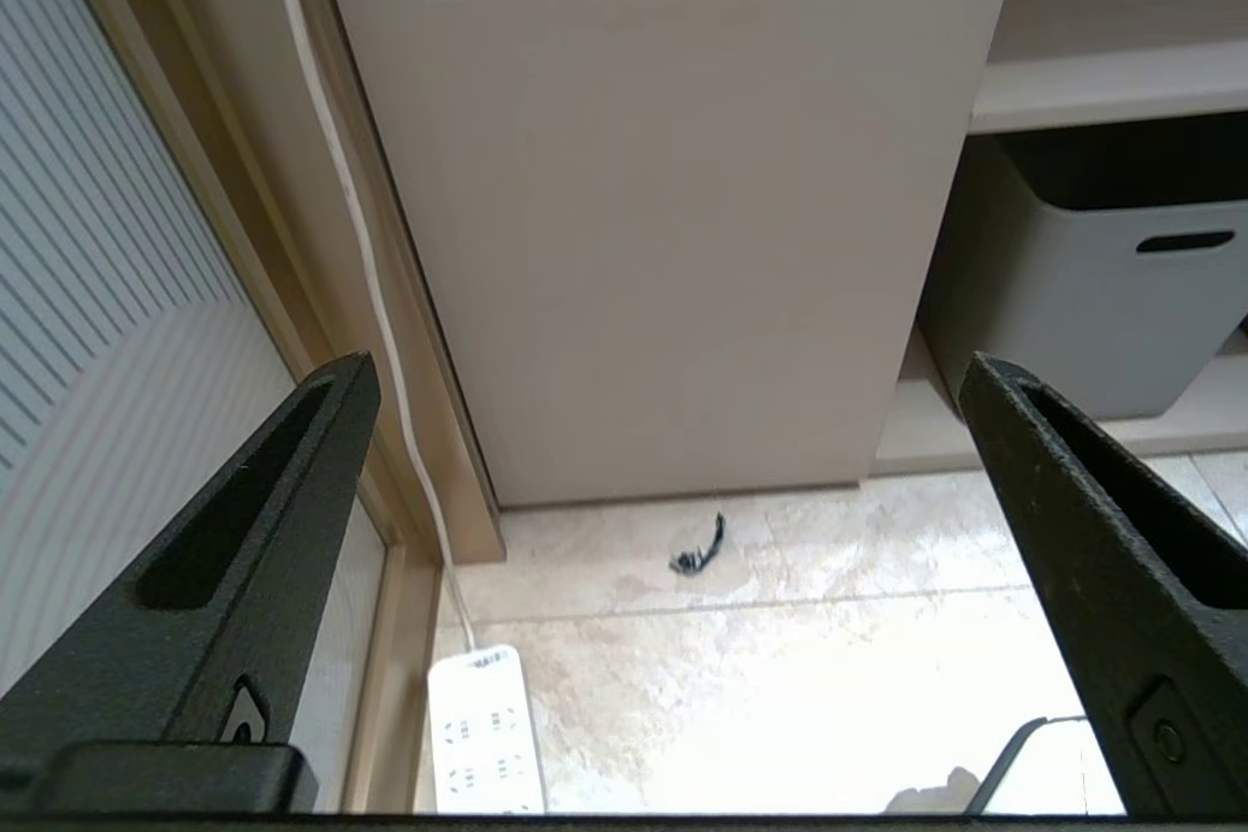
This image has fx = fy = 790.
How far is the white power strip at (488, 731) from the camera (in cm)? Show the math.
True span: about 8.5 cm
Endpoints: (431, 737), (532, 727)
Span in the image = sqrt((532 - 431)^2 + (737 - 727)^2) = 101 px
Distance = focal length * true span / span in the image = 790 * 8.5 / 101 = 66.5 cm
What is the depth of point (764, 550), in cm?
79.2
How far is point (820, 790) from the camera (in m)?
0.649
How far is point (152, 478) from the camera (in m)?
0.381
